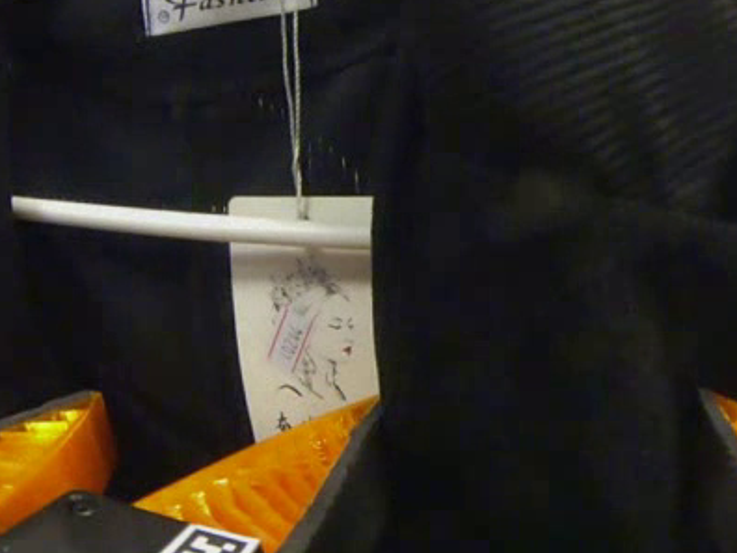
Which of these two is further from the camera: point [211, 313], point [449, 507]?
point [211, 313]
how about the jacket @ [624, 121], is it farther than 22 cm from the camera
Return a boolean.
false
Please estimate how far point [278, 216] lies from the jacket @ [624, 121]. A rough figure will do.
9 cm
how about point [278, 216], is it farther than 10 cm from the camera
Return a boolean.
true
How far does the camera sit from point [656, 336]? A rough figure will do.
12 cm
What depth would a depth sensor at the camera report for point [432, 110]? A rough figure will do.
13 cm
Which of point [298, 26] and point [242, 416] is the camera farther from?
point [242, 416]
